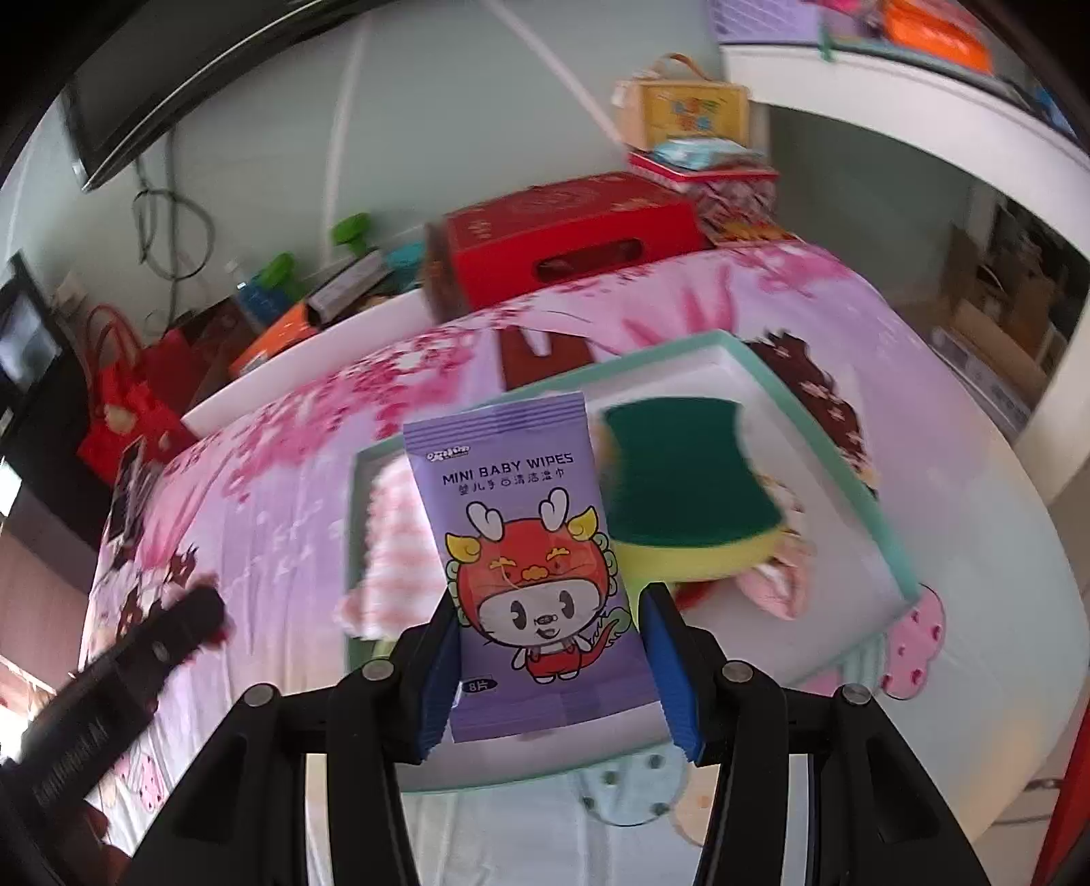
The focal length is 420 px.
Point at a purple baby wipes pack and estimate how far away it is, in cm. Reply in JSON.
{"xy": [505, 478], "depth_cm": 12.1}
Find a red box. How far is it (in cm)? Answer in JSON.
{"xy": [535, 238], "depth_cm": 45.2}
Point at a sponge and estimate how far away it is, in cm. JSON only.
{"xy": [690, 512], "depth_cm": 16.1}
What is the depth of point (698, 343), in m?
0.287
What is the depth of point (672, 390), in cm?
28.8
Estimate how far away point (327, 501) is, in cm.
30.3
